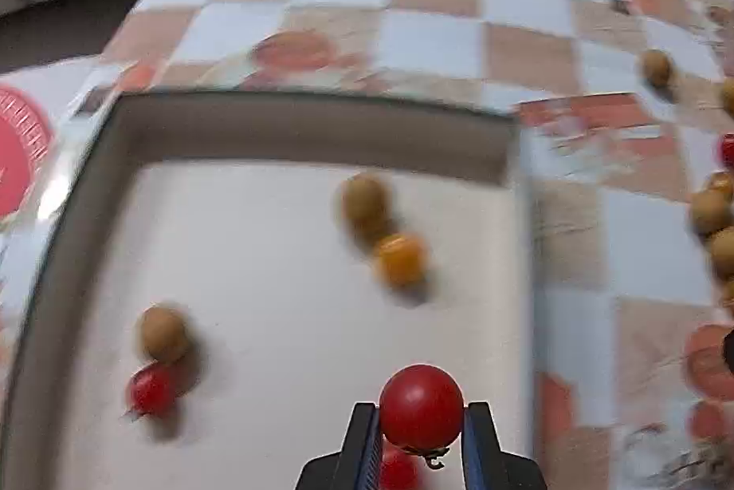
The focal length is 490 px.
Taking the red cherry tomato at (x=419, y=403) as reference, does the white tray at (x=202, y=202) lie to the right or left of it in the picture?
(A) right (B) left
(B)
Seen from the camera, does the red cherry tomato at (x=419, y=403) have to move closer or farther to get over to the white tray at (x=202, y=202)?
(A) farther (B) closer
(A)
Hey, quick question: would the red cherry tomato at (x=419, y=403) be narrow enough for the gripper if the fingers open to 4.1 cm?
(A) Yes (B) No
(A)
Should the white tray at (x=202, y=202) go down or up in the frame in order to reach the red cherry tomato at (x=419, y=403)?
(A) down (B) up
(A)
